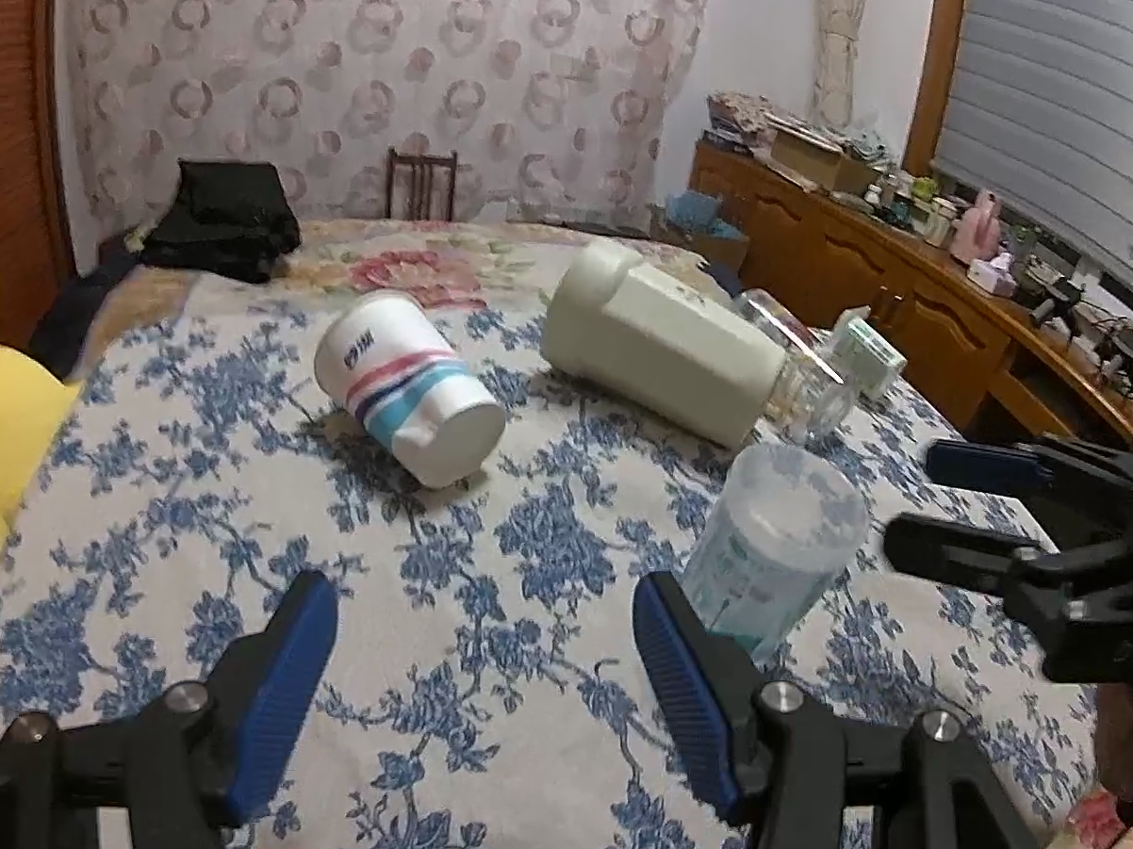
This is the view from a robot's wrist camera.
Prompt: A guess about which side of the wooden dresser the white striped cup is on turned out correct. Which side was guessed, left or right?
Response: left

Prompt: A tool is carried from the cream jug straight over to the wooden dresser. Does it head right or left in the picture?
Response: right

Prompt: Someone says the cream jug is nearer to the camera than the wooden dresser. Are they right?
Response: yes

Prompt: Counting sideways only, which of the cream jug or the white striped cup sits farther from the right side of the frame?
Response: the white striped cup

